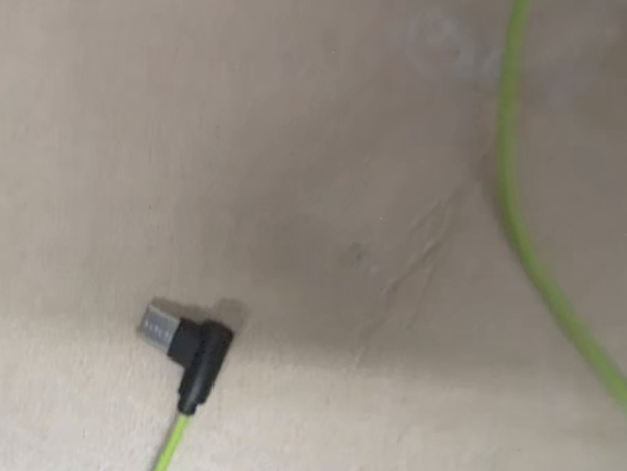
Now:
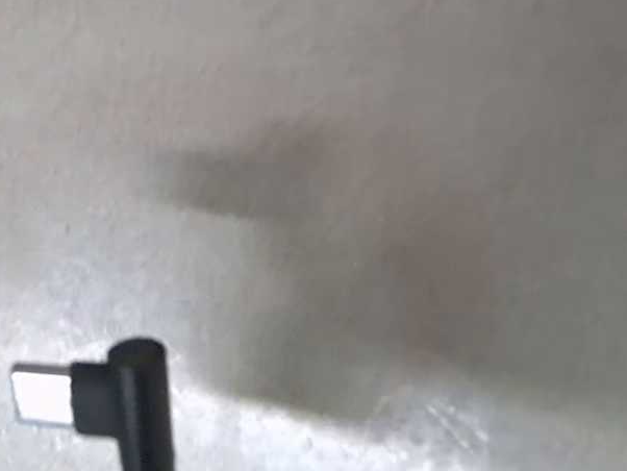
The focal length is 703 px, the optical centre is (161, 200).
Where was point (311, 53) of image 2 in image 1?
[41, 209]
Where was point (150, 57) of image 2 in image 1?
out of view
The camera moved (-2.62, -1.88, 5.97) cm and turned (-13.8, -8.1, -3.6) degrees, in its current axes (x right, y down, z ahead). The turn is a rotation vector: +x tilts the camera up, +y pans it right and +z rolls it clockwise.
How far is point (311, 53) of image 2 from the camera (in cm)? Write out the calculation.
In image 1: (41, 209)
Lens distortion: small, but non-square pixels can throw off triangulation
Estimated depth ≈ 10.6 cm
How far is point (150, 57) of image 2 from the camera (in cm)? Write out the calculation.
In image 1: out of view, so can't triangulate
Estimated depth ≈ 11.2 cm
